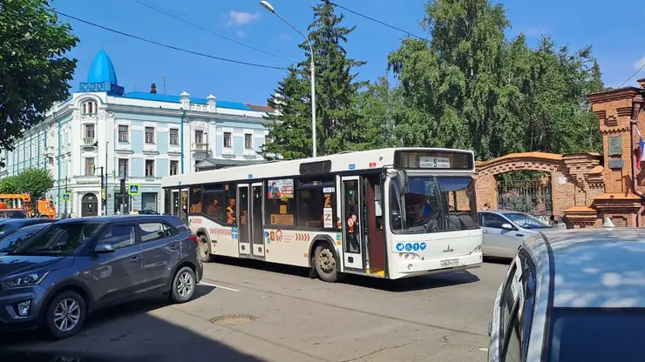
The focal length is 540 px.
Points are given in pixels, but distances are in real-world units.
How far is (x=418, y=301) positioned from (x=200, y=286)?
4.85 metres

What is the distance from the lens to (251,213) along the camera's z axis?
47.4ft

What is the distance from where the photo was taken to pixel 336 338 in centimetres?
707

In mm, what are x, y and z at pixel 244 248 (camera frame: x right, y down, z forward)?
(-2115, 1832, 14711)

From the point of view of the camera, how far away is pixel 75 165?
55.4 m

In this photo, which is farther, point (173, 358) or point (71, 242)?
point (71, 242)

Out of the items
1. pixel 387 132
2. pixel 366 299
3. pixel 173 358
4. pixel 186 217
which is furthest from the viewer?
pixel 387 132

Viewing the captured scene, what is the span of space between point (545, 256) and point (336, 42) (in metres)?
33.2

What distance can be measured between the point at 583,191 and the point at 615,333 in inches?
774

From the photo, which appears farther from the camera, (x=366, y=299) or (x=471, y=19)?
(x=471, y=19)

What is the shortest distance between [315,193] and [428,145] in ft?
70.5

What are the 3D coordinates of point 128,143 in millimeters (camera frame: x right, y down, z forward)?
(-19939, -3898, 55781)

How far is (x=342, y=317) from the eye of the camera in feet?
27.6

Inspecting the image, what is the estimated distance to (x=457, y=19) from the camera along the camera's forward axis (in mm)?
32375

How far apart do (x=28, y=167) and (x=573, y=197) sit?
68.9 metres

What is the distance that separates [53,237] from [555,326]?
825cm

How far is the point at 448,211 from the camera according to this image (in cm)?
1075

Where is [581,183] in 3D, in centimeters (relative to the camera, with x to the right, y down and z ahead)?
(949, 8, 1986)

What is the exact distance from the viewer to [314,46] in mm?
34281

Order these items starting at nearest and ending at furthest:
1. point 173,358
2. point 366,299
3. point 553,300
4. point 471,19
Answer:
point 553,300, point 173,358, point 366,299, point 471,19

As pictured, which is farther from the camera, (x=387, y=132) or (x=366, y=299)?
(x=387, y=132)

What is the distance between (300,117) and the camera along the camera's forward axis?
34250 millimetres

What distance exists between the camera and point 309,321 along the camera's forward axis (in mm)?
8141
